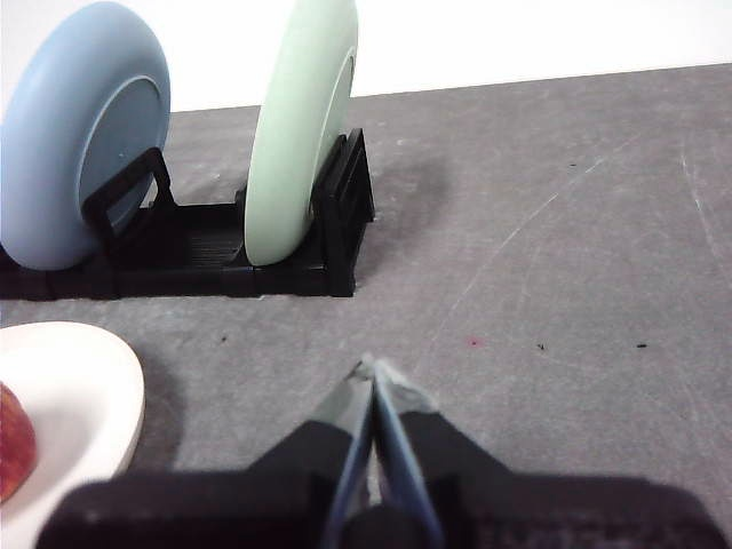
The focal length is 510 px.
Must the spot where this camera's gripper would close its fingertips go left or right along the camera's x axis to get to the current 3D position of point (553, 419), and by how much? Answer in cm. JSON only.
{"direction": "right", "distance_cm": 8.7}

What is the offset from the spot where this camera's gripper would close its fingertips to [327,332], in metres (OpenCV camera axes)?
(-0.030, 0.012, 0.193)

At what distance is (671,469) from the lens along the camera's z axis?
0.22 metres

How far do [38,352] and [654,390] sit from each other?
13.80 inches

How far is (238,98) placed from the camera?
0.79 meters

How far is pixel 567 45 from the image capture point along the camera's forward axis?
2.212 feet

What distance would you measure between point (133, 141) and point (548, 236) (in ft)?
1.05

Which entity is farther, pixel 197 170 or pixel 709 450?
pixel 197 170

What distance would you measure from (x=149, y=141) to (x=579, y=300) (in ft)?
1.15

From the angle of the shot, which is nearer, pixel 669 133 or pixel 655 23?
pixel 669 133

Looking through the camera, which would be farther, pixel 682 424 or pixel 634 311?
pixel 634 311

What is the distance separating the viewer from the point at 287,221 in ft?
1.01

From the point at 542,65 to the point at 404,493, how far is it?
71.7 cm

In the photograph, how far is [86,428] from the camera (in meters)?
0.29

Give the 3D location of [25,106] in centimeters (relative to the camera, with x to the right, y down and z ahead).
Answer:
(-19.2, -9.1, 28.3)

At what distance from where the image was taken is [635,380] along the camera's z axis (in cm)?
26.4

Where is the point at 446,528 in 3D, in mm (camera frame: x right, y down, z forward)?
(9, 32, 64)

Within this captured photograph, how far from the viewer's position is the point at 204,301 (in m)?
0.37

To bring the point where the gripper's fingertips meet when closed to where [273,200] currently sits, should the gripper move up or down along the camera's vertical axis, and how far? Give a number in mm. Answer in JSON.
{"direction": "up", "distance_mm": 66}

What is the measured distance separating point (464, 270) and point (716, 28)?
54.4 centimetres

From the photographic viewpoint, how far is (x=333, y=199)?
0.32 m

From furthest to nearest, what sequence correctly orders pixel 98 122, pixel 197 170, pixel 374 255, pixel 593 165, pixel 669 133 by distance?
1. pixel 197 170
2. pixel 669 133
3. pixel 593 165
4. pixel 374 255
5. pixel 98 122

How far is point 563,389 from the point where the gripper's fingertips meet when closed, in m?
0.17

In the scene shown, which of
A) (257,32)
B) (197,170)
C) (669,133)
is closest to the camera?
(669,133)

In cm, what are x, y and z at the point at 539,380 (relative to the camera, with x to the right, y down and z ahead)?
(8.6, 5.7, 27.2)

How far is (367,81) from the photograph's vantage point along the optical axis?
0.74 meters

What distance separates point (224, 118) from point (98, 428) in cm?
55.2
